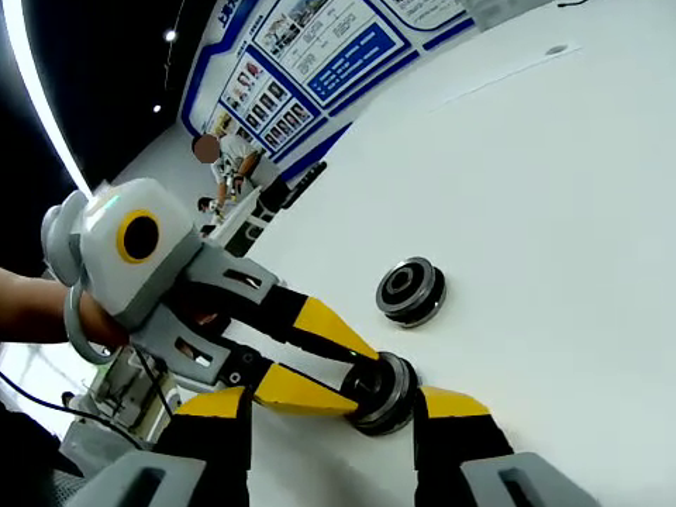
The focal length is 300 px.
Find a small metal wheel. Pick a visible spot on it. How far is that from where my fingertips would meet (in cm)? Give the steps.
Where the fingertips would meet: at (341, 386), depth ≈ 12.5 cm
Small metal wheel: at (413, 289), depth ≈ 16.6 cm
Forward = object depth − fingertip depth = 16.6 − 12.5 = 4.1 cm
Right of the fingertips ≈ 4.2 cm
Down from the fingertips ≈ -3.9 cm
Straight-line distance = √(forward² + right² + down²) = √(4.1² + 4.2² + (-3.9)²) = 7.0 cm
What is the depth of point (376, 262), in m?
0.253
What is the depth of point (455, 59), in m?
0.635
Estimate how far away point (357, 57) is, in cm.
211.4
